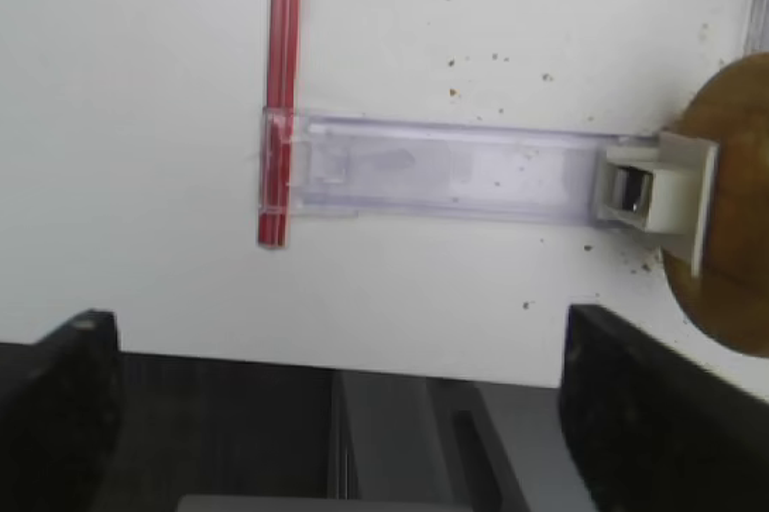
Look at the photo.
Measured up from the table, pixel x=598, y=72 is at 0.0 centimeters.
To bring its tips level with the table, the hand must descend 14.1 centimeters.
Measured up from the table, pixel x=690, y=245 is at 4.8 centimeters.
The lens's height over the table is 25.4 centimeters.
